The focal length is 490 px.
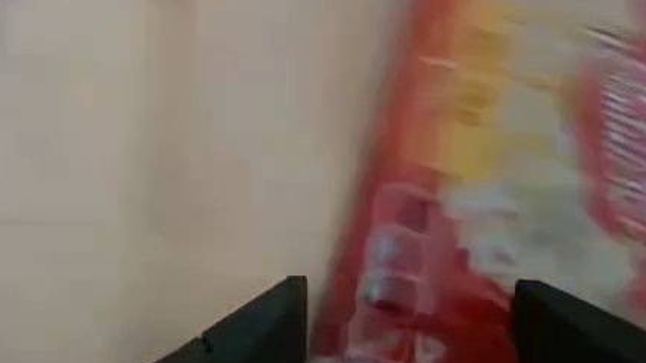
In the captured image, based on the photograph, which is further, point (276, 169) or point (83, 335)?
point (276, 169)

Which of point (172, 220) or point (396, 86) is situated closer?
point (172, 220)

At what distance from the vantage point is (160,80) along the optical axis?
0.404 feet

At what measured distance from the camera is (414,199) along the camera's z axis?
109 millimetres

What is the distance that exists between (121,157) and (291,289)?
1.98 inches

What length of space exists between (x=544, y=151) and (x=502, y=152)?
0.012 meters

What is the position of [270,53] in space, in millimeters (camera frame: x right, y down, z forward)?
(-14, -34, 132)

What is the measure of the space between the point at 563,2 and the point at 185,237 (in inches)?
4.79

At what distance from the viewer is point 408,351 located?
0.320 feet

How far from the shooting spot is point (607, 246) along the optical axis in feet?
0.368

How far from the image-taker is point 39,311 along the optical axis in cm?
9.7

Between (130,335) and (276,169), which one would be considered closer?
(130,335)

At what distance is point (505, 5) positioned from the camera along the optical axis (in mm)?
134

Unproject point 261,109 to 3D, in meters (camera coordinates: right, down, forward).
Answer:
(-0.015, -0.018, 0.125)

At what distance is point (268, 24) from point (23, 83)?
60mm

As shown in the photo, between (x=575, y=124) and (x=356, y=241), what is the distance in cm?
6.6

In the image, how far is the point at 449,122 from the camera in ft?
0.385

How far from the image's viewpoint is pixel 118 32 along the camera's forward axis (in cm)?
12.7

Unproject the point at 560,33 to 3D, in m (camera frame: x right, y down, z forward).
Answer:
(0.066, -0.041, 0.133)

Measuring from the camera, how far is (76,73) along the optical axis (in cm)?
12.0

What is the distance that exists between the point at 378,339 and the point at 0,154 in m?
0.089
